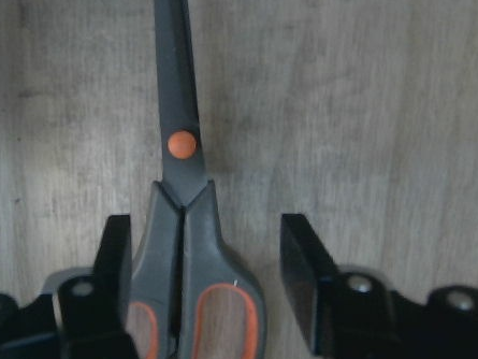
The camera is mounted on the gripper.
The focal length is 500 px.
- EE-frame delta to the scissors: 1 centimetre left / 2 centimetres down / 2 centimetres forward
